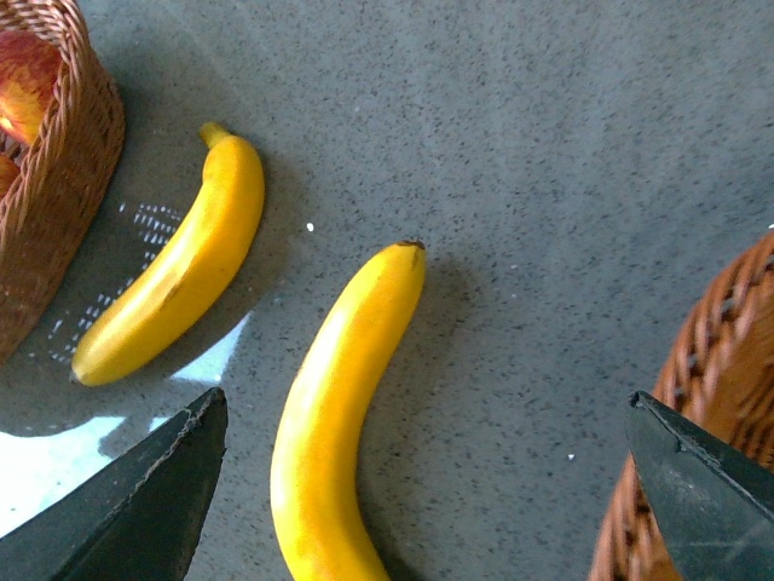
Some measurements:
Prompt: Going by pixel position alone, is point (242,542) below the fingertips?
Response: yes

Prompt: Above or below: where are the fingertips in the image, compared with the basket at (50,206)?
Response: below

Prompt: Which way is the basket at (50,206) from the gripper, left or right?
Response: left

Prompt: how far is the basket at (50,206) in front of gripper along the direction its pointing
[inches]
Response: 8.3

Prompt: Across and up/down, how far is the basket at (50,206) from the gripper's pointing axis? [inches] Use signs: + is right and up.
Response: -8.7, -1.2

